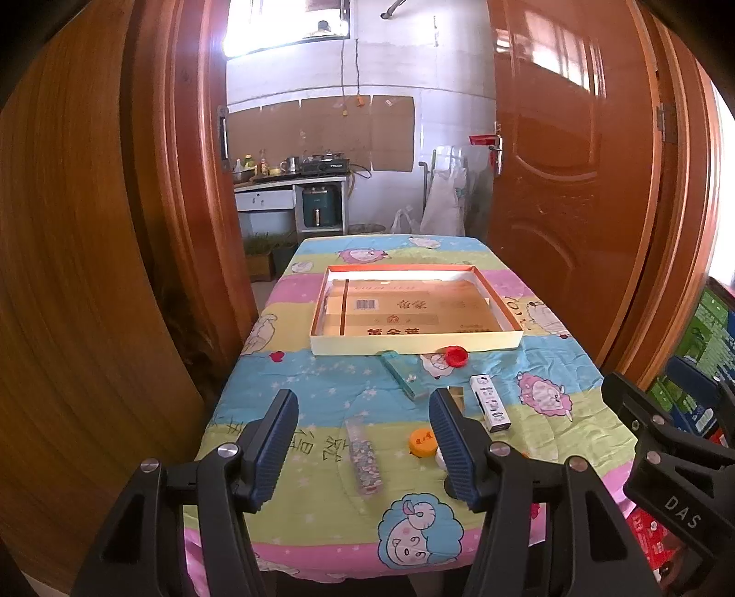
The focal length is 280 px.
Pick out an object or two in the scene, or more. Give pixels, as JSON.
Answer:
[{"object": "clear patterned box", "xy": [364, 455]}, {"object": "white cap", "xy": [439, 456]}]

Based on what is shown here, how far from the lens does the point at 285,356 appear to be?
0.370 metres

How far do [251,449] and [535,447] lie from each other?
11.28 inches

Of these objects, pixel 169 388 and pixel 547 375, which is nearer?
pixel 169 388

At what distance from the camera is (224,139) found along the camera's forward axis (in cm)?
29.9

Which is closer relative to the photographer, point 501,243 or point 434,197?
point 501,243

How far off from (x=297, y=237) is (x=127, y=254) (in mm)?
1807

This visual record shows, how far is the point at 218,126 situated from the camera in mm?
276

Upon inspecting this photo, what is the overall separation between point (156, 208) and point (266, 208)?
5.473ft

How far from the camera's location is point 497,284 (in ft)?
1.805

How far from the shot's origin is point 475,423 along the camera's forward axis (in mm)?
87

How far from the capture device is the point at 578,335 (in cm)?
64.0

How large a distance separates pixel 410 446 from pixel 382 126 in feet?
7.488

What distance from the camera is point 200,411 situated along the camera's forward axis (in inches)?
11.61

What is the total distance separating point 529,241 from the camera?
0.869 m

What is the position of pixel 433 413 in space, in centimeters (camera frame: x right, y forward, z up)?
(2.8, 10.8, -3.8)

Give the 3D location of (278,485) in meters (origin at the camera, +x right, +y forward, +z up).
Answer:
(-0.080, 0.220, -0.152)

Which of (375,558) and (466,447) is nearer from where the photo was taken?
(466,447)
